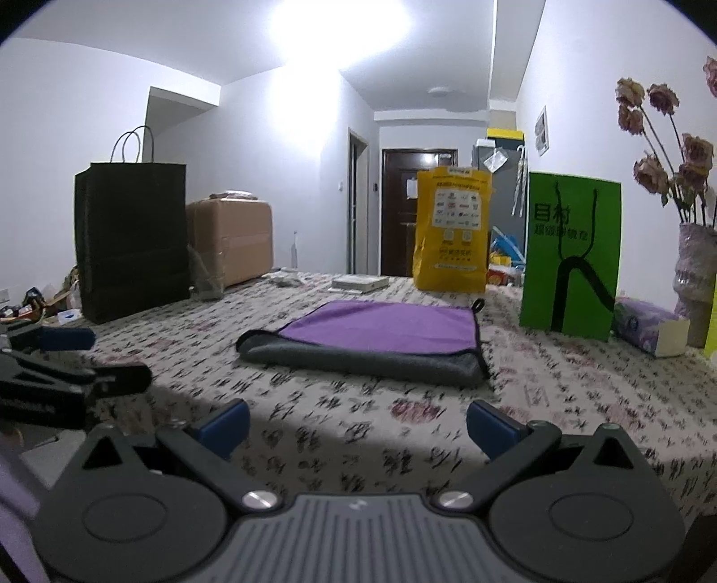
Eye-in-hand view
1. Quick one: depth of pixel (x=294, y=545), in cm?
The depth is 4.4 centimetres.
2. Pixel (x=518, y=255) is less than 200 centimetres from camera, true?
No
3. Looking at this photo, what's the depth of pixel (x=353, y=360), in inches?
It's roughly 14.3 inches from the lens.
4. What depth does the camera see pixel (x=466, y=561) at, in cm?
That's 4.0 centimetres.
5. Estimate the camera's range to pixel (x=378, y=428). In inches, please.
Roughly 10.4 inches.
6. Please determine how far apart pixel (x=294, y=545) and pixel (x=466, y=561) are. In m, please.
0.027 metres
